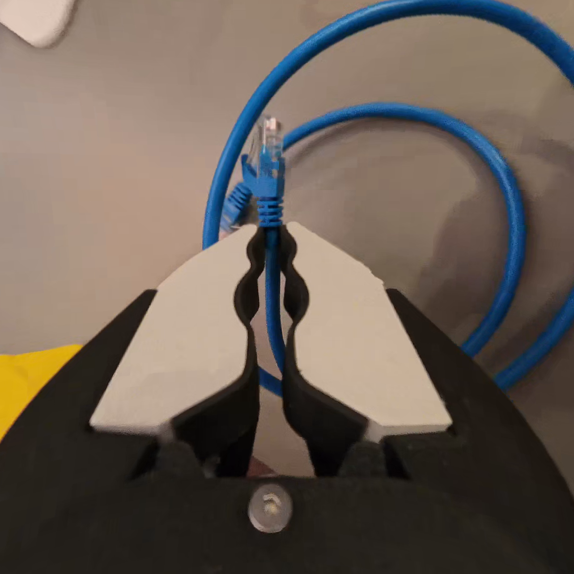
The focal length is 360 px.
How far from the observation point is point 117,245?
24.2 centimetres

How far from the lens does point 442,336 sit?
8.3cm

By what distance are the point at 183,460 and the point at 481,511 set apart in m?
0.045

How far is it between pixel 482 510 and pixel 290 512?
0.028 m

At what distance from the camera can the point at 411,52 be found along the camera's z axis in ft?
0.530

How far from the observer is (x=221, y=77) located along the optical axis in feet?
0.647

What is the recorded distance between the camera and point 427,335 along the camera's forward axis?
3.26 inches

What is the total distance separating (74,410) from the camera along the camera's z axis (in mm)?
66

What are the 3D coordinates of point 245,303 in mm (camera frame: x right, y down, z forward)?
(-12, 4, 97)

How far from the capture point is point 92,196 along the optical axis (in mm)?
244

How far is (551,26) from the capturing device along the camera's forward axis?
0.468ft

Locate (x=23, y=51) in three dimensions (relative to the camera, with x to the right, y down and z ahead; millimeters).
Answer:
(-201, -180, 251)

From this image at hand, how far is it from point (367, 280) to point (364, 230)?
90 millimetres

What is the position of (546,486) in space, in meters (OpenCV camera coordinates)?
(0.039, 0.030, 0.059)

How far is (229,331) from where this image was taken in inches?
3.23
